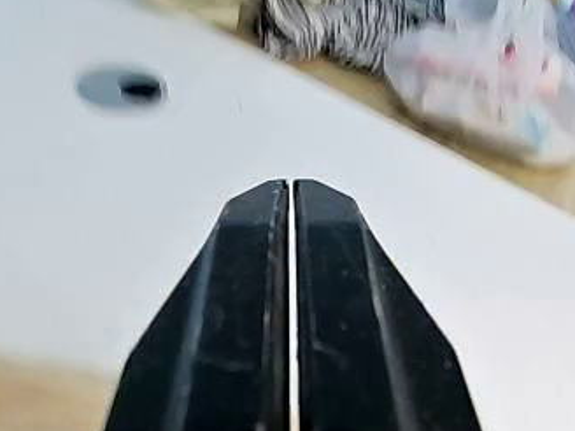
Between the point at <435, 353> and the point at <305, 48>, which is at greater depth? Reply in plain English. That's the point at <305, 48>.
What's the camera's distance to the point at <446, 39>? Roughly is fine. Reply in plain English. Around 17 inches.
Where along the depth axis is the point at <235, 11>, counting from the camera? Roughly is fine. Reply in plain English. Estimated at 18 inches.
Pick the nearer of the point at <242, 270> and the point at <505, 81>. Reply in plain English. Closer: the point at <242, 270>
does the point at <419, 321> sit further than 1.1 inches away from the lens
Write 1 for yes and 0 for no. 1
